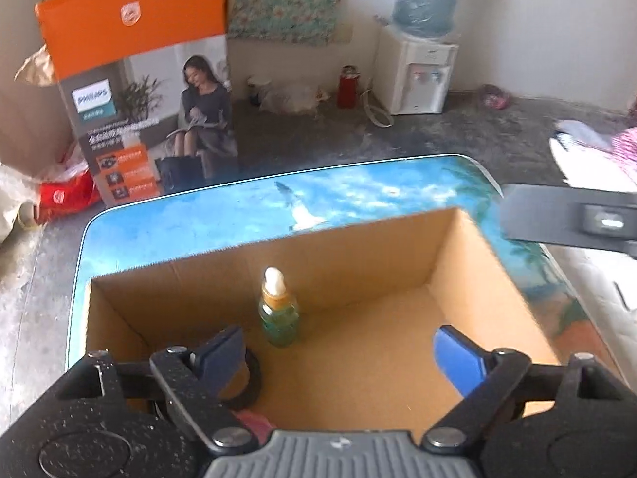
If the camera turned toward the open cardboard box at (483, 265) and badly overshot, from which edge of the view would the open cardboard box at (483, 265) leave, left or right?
Left

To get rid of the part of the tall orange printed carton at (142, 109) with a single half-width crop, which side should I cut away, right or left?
Left

